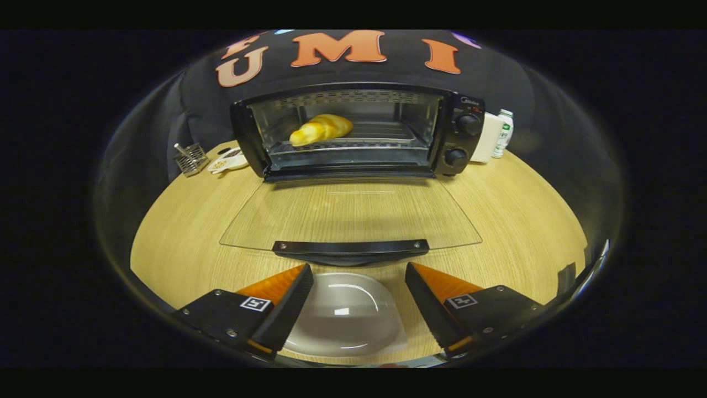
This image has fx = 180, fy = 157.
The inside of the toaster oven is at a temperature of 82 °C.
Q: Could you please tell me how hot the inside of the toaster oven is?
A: 82 °C
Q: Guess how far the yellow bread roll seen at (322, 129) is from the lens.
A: Roughly 0.237 m
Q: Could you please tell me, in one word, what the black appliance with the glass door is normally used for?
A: Cooking
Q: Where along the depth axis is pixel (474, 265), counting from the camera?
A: Roughly 0.179 m
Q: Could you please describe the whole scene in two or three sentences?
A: A fisheye view shows a black toaster oven standing on a pale wood-look table with its glass door folded down and a yellow, bread-like item inside. A pale grey dish sits in front of it between two black and orange gripper fingers. Large colourful letters are fixed to the dark backdrop behind the oven.
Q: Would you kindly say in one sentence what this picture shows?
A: A two-fingered gripper faces an open toaster oven with a yellow, bread-like item inside, on a pale wooden table.
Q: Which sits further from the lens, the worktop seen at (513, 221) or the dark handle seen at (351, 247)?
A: The worktop
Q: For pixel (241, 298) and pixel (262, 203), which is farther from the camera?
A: Pixel (262, 203)
